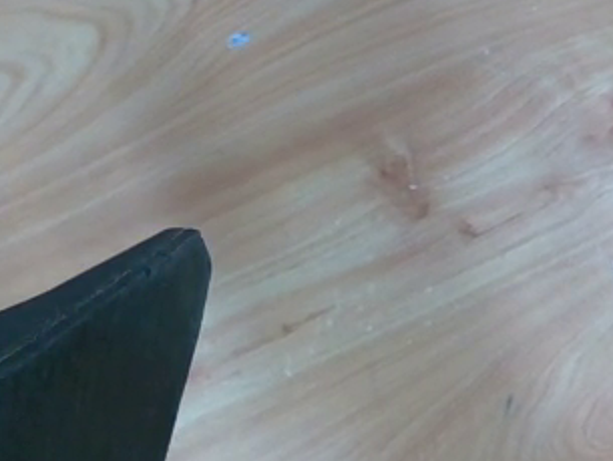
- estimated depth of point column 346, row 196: 32.8 cm
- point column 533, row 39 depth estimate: 32.5 cm
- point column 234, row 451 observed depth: 33.4 cm
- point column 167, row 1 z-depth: 32.3 cm
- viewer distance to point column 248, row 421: 33.3 cm
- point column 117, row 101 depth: 32.5 cm
